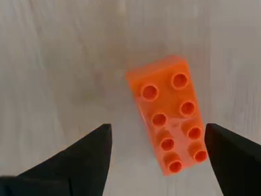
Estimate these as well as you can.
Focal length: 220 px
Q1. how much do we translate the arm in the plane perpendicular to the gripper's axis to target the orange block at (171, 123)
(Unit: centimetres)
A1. right: 0.7cm, up: 0.2cm

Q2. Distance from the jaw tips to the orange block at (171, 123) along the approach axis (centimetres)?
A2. around 0.5cm

